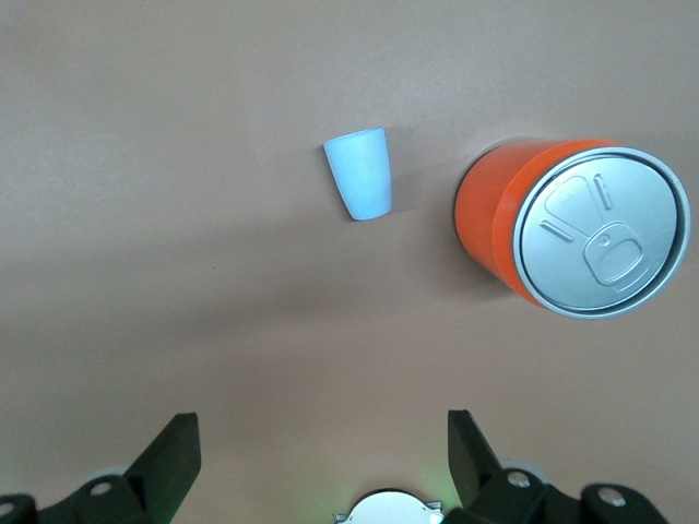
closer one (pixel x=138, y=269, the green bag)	Not in frame.
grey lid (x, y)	x=572, y=227
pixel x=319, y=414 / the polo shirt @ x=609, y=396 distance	Not in frame.
